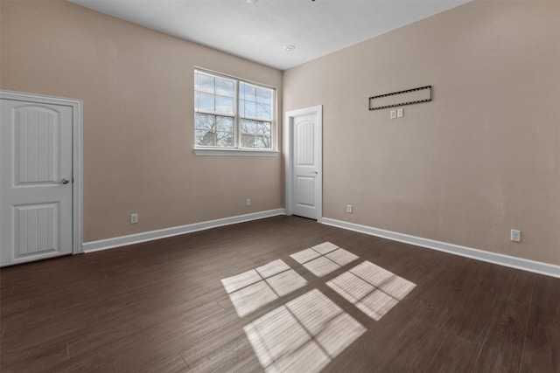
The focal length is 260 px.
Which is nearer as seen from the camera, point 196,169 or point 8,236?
point 8,236

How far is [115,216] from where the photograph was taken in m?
3.58

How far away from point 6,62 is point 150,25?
68.1 inches

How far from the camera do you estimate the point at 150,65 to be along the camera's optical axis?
3811 mm

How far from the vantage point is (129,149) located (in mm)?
3668

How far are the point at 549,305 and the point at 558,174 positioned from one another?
1.38 m

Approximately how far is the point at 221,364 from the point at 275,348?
34 centimetres

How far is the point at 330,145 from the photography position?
479cm

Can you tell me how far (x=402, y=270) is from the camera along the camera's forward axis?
2840 mm

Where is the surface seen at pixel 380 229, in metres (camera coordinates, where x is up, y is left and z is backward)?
(-0.68, -1.60, -4.12)

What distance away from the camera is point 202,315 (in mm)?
2012

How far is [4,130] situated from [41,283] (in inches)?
68.1

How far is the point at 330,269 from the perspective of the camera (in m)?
2.86

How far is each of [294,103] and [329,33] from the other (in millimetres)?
1626

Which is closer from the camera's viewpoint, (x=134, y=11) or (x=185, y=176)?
(x=134, y=11)

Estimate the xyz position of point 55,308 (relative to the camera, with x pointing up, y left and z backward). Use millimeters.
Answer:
(-989, 1812, -2086)

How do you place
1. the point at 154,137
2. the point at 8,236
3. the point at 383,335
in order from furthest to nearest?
the point at 154,137, the point at 8,236, the point at 383,335

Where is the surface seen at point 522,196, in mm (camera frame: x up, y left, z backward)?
(-107, -2697, -2869)

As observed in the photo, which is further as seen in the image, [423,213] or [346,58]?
[346,58]

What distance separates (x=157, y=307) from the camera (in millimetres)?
2123

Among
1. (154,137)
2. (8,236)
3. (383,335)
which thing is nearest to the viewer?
(383,335)

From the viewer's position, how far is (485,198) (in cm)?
311

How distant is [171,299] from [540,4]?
4.70 metres
